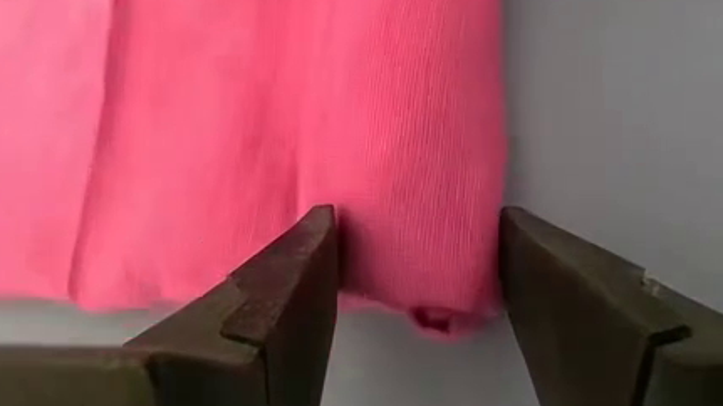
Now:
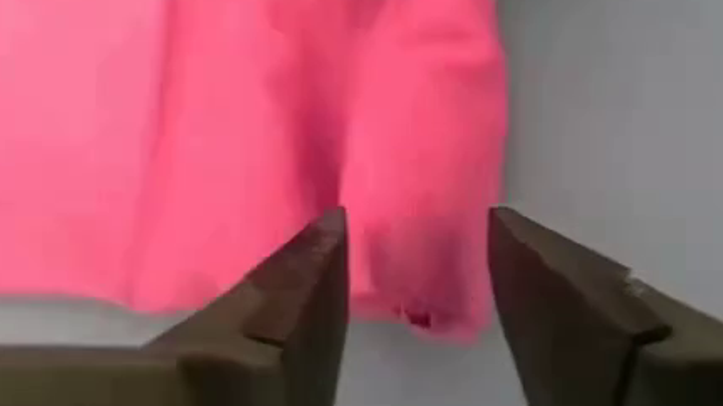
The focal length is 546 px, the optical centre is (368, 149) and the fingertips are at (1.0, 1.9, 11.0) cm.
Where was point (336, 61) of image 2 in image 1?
[297, 35]
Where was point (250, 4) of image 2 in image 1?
out of view
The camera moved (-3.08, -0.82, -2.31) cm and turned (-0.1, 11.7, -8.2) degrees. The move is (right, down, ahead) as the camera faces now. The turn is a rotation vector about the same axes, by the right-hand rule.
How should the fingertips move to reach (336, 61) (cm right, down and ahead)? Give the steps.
In image 1: (297, 35)
Lens distortion: small
Corrected for the turn = (297, 35) rotated by (0.1, -11.7, 8.2) degrees = (198, 11)
Shift in x = 198 - 336 = -138 px
Pixels from centre = 198 - 368 = -170 px
Depth = (focal length · move right - pixels from centre · move ahead) / shift = (546 · (-3.08) - (-170) · (-2.31)) / (-138) = (-1681.68 - 392.7) / (-138) = -2074.38 / (-138) = 15.0 cm
Right of the camera = (x - centre x) · depth / focal length = (336 - 368) · 15.0 / 546 = -0.9 cm
Down from the camera = (y - centre y) · depth / focal length = (61 - 149) · 15.0 / 546 = -2.4 cm
From the fingertips = (right, down, depth) - fingertips = (-0.9, -2.4, 15.0) - (1.0, 1.9, 11.0) = (-1.9, -4.3, 4.0) cm
Between the fingers? no
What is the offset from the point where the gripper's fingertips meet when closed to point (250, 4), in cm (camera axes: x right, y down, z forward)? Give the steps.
In image 1: out of view, so can't triangulate
Estimated depth ≈ 15.5 cm
Right of the camera = (x - centre x) · depth / focal length = (250 - 368) · 15.5 / 546 = -3.3 cm
Down from the camera = (y - centre y) · depth / focal length = (4 - 149) · 15.5 / 546 = -4.1 cm
From the fingertips = (right, down, depth) - fingertips = (-3.3, -4.1, 15.5) - (1.0, 1.9, 11.0) = (-4.3, -6.0, 4.5) cm
Between the fingers? no
